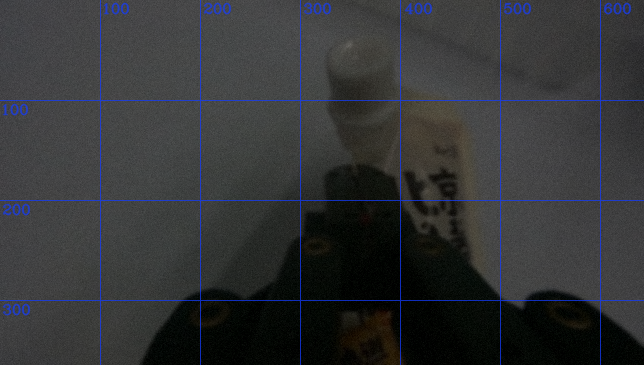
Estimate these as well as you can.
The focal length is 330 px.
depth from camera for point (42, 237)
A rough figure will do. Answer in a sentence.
From where the picture was taken, point (42, 237) is about 6 in away.
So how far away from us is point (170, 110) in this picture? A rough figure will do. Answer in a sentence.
The distance between the lens and point (170, 110) is 7 in.
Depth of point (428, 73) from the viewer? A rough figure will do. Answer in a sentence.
From the viewpoint of this photo, point (428, 73) is 9 in away.
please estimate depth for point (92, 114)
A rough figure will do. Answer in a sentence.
In this image, the depth of point (92, 114) is roughly 7 in.
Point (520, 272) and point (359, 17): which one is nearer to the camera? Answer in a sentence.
In this photo, of point (520, 272) and point (359, 17), the one closer to the camera is point (520, 272).
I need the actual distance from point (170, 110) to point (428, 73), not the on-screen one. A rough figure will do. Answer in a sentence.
A straight line from point (170, 110) to point (428, 73) would be 6 in long.
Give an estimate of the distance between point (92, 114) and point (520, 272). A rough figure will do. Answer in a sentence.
A straight line from point (92, 114) to point (520, 272) would be 9 in long.
